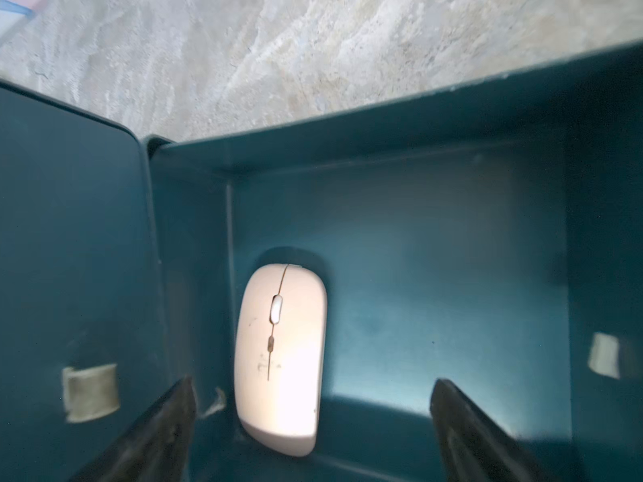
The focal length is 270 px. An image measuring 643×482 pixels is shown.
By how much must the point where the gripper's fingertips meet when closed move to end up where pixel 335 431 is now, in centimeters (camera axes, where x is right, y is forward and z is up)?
(0.9, 7.8, -6.3)

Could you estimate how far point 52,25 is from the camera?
297 millimetres

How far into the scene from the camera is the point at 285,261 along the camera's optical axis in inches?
7.29

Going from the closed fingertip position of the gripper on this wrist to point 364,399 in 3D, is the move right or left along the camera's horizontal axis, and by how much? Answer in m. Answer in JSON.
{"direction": "right", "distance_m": 0.026}

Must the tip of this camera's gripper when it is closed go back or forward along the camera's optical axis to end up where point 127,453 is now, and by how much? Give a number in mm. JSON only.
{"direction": "back", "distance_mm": 31}

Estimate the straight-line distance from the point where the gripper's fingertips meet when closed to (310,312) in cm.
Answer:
6.1

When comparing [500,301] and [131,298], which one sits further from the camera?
[500,301]

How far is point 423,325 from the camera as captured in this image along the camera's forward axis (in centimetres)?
15.3

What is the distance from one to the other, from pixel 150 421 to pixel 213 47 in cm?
23.5

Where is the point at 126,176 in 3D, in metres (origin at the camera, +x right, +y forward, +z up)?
(-0.086, 0.119, 0.027)

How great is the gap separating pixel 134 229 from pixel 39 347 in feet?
0.166

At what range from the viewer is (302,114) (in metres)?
0.183

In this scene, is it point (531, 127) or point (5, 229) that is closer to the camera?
point (5, 229)

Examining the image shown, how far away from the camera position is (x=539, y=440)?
13.3 centimetres

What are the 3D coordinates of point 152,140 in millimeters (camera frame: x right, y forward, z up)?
(-84, 133, 46)

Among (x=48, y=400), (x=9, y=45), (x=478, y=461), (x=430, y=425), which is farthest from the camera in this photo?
(x=9, y=45)

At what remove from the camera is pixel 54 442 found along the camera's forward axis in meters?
0.090

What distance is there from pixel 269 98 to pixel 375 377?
0.188 metres

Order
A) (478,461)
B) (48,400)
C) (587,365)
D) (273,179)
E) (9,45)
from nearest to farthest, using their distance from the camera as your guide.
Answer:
(478,461)
(48,400)
(587,365)
(273,179)
(9,45)

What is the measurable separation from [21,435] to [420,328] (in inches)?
6.51

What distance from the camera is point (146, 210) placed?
127 mm

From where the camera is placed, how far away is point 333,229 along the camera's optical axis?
17.3 cm

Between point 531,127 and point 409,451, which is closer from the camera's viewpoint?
point 531,127

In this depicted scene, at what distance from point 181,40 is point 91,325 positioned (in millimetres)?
224

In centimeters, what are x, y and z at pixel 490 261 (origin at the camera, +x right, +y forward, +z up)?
(8.8, 14.1, -1.0)

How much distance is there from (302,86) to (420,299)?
0.486ft

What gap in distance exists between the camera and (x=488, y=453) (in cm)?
6.5
